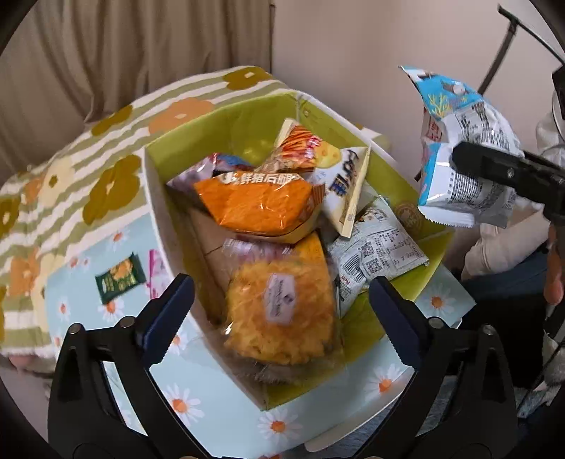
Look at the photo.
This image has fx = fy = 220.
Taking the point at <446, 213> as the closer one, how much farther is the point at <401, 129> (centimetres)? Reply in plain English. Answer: Depth difference is 56.3 centimeters.
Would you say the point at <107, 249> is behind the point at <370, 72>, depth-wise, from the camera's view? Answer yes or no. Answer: no
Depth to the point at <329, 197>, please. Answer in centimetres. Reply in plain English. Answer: Close to 19.6 centimeters.
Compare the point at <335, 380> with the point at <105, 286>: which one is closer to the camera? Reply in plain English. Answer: The point at <335, 380>, by the look of it.
